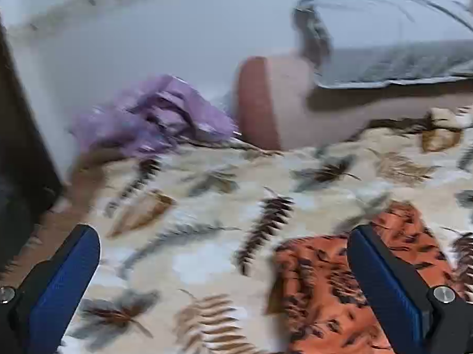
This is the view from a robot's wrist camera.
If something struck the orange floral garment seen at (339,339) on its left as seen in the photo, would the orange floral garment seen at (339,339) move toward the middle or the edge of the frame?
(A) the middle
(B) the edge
B
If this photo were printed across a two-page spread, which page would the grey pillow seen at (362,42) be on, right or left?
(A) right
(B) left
A
